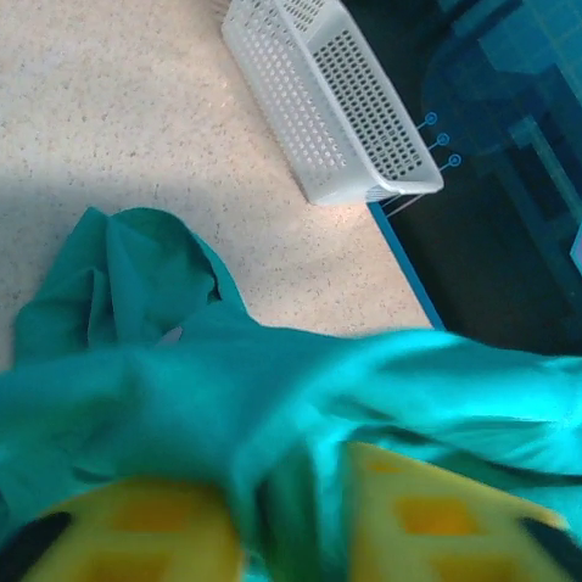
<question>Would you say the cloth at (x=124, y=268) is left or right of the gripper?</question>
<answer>Left, I think.</answer>
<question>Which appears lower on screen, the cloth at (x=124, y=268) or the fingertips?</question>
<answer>The fingertips are lower in the image.</answer>
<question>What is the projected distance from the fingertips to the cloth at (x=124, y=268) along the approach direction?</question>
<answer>About 21.6 cm, forward only.</answer>
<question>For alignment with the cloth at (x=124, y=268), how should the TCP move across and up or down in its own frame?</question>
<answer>You'd move 11.4 cm left and 5.6 cm down.</answer>
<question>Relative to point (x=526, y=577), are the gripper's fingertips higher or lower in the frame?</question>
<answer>The gripper's fingertips are higher in the frame.</answer>
